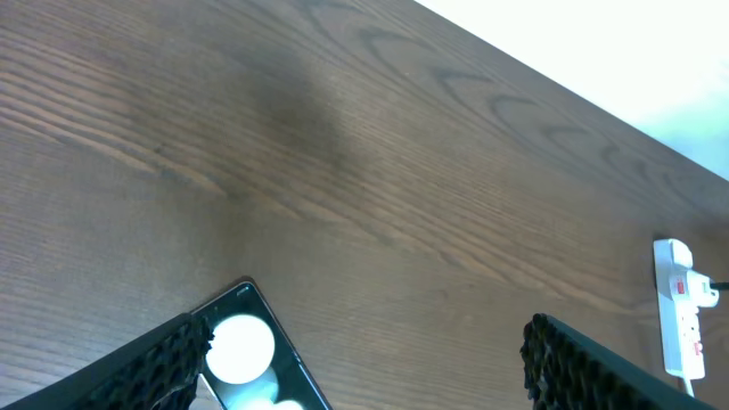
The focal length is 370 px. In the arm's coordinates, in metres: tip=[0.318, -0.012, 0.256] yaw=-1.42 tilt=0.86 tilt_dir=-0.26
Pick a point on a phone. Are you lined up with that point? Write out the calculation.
Phone: at (285, 386)
Spot straight below the gripper: (239, 325)
Gap right in the picture ≈ 0.044 m
Gap up in the picture ≈ -0.051 m
Picture right, in the arm's axes = (cos(yaw), sin(yaw)) = (cos(-1.42), sin(-1.42)) = (0.150, -0.989)
Picture up, in the arm's axes = (-sin(yaw), cos(yaw)) = (0.989, 0.150)
Move = gap right × picture right + gap up × picture up = 0.044 × (0.150, -0.989) + (-0.051) × (0.989, 0.150) = (-0.044, -0.051) m
New position = tip + move = (0.318, -0.012) + (-0.044, -0.051) = (0.274, -0.063) m
Distance to move = √((-0.044)² + (-0.051)²) = 0.067 m
Lined up (within 0.02 m)? 0.067 ≥ 0.02, so no
